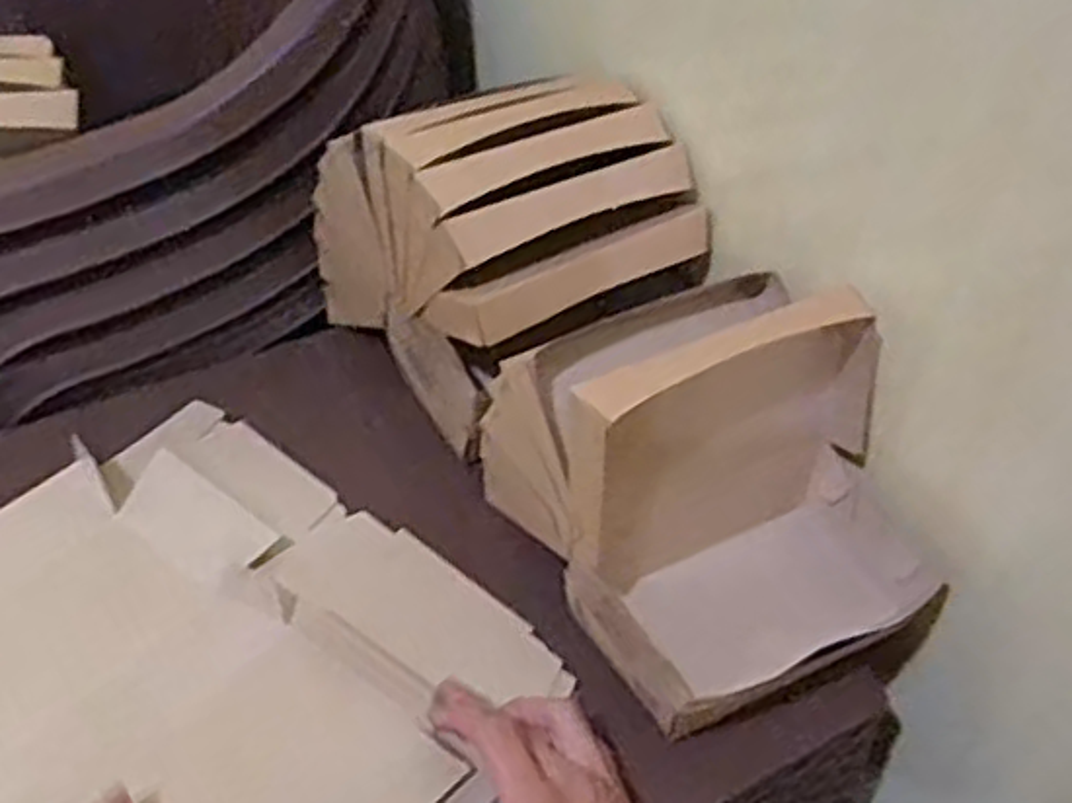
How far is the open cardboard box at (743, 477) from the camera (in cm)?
64.0
